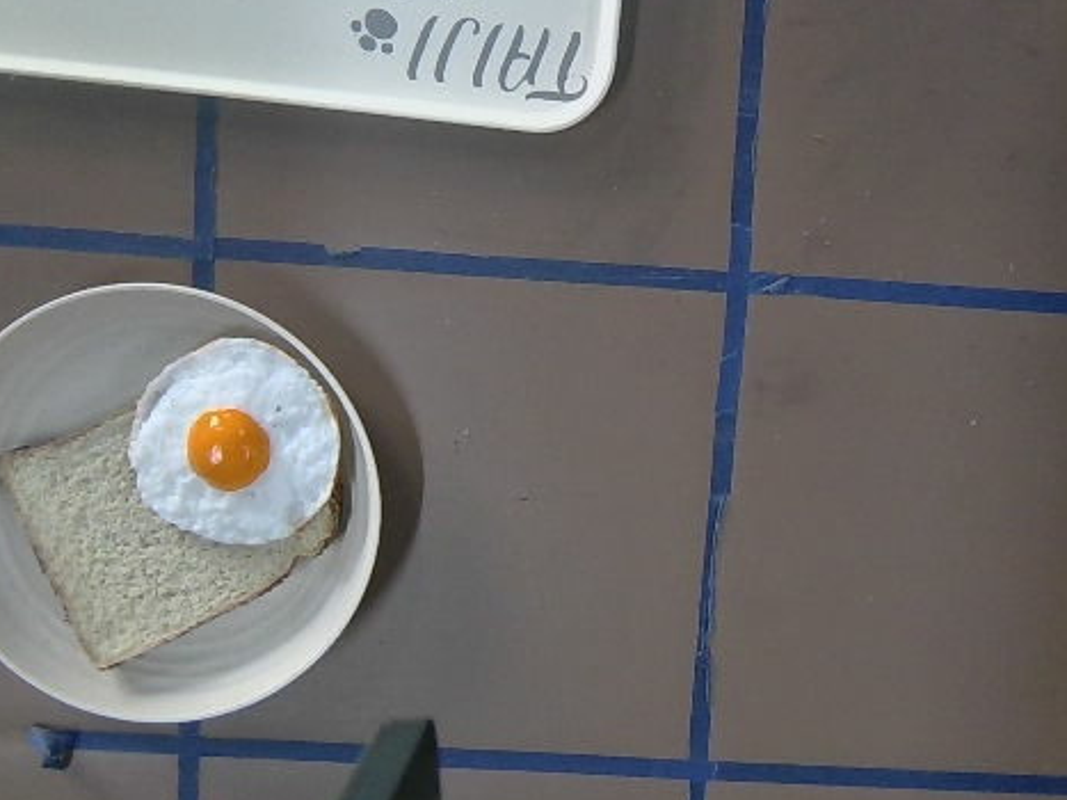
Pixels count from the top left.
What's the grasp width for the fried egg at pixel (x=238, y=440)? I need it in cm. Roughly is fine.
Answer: around 9 cm
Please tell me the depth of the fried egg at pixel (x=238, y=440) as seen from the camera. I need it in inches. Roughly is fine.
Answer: around 18 in
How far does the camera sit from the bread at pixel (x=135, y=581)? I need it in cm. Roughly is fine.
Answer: around 47 cm
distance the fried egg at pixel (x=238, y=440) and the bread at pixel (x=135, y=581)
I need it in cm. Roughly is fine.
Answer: around 8 cm
